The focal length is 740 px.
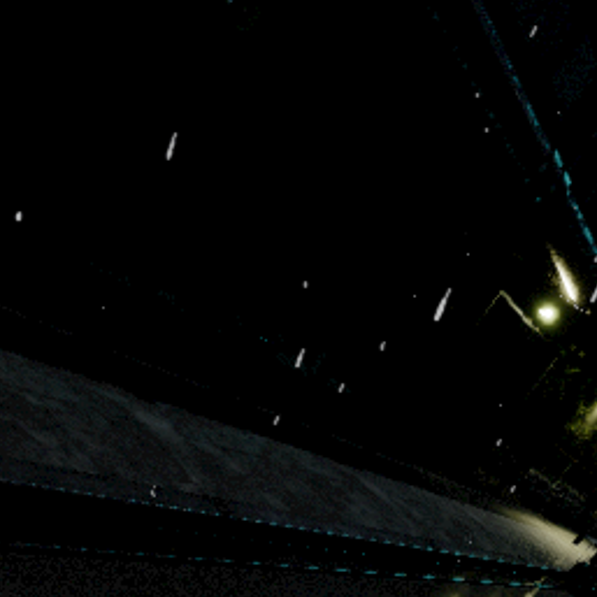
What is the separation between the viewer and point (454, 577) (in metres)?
10.9

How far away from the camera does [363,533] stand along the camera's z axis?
365 inches

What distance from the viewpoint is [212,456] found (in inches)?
337

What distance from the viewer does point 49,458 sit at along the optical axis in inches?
240

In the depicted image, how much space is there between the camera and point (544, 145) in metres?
11.8

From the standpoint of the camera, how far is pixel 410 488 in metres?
14.2
